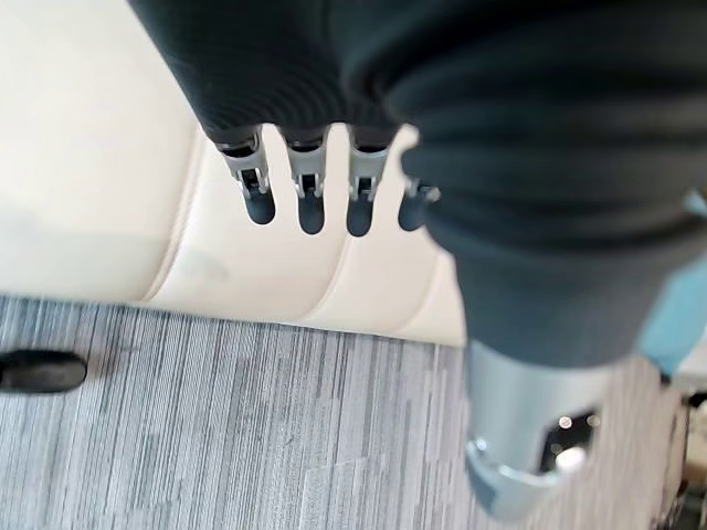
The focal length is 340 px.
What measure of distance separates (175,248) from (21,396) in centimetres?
45.0

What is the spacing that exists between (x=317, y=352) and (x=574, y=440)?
0.829 metres

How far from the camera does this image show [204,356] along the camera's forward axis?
0.676 metres

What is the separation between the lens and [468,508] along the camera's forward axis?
1.448m

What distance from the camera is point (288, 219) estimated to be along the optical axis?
1.067ft

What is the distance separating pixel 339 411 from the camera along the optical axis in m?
0.934

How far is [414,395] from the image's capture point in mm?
1177

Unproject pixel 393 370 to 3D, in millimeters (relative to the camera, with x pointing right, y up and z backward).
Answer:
(104, -269, -1095)

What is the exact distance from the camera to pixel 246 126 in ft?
0.333

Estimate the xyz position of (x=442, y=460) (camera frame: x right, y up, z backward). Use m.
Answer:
(0.307, -0.660, -1.302)

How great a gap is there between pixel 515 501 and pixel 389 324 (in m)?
0.406

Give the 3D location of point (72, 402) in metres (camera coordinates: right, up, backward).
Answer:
(-0.448, -0.180, -0.532)

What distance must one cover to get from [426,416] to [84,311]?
1056mm

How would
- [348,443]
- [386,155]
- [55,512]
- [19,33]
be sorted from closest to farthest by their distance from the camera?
[386,155] < [19,33] < [55,512] < [348,443]

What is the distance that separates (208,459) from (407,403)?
0.649m

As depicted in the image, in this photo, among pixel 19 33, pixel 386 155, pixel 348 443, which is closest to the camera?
pixel 386 155

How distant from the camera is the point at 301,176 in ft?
0.559

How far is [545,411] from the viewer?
6.6 cm

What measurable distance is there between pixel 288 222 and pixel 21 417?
0.517 meters

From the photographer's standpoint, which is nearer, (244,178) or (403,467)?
(244,178)

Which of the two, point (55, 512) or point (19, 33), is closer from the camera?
point (19, 33)

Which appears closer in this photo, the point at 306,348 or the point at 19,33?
the point at 19,33

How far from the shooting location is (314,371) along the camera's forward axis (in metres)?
0.868
